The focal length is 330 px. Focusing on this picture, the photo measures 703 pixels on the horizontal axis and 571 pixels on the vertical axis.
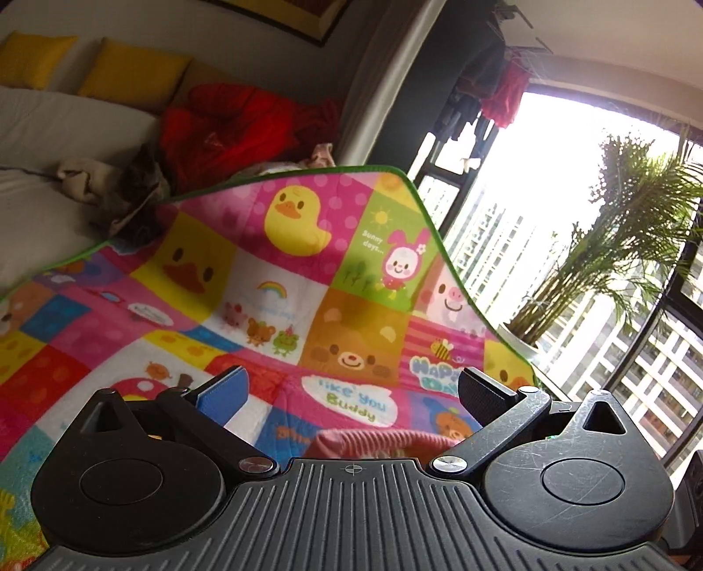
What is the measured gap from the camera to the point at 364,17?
3.512 ft

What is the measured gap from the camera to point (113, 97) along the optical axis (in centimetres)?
77.5

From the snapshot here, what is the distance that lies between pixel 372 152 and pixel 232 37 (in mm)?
750

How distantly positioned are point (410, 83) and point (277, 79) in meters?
0.528

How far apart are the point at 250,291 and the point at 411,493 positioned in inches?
22.93

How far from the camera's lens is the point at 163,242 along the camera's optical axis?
0.625 meters

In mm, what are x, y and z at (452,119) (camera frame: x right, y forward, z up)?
(811, 2324, 1386)

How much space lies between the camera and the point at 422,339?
2.256ft

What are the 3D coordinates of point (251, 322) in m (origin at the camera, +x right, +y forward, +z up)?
(-0.193, 0.610, -0.061)

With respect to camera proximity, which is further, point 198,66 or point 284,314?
point 198,66

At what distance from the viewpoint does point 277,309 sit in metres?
0.611

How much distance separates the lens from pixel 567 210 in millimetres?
1948

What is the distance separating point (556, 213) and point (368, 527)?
8.480 ft

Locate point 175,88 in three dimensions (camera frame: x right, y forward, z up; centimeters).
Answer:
(-64.3, 90.3, 73.7)

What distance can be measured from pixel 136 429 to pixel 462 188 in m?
3.120

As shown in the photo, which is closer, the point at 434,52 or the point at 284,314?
the point at 284,314

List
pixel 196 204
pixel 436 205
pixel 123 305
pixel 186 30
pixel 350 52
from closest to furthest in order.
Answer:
pixel 123 305
pixel 196 204
pixel 186 30
pixel 350 52
pixel 436 205

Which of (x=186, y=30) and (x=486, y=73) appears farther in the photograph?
(x=486, y=73)

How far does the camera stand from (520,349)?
1687mm

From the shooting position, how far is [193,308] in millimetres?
583

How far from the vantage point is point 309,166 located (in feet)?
2.824

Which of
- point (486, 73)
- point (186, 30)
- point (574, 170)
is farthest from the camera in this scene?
point (574, 170)

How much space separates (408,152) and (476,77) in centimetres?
109.8
